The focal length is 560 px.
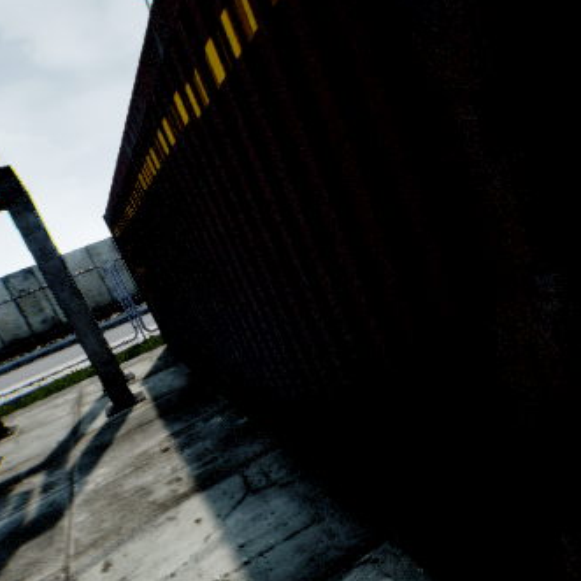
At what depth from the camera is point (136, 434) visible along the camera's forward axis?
277 inches

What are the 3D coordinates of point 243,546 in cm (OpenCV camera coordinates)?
(-30, 167, 352)

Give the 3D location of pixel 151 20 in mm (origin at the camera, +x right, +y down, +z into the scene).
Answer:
(-694, -1378, 3245)

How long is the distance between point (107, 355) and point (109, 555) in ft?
15.5

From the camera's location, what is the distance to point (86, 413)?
9.37 meters

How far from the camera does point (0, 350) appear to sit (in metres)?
26.5

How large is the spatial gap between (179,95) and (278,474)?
2.74m

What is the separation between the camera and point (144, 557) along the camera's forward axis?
12.9 ft

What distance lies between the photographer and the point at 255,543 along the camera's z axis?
3.50m

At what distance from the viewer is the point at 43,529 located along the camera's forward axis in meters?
5.24

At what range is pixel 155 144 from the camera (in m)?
4.65

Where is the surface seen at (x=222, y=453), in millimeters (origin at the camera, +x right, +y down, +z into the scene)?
(-624, 1566, 5252)

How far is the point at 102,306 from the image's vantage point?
27.8 meters

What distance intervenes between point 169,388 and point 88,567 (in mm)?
4651

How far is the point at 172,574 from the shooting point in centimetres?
355
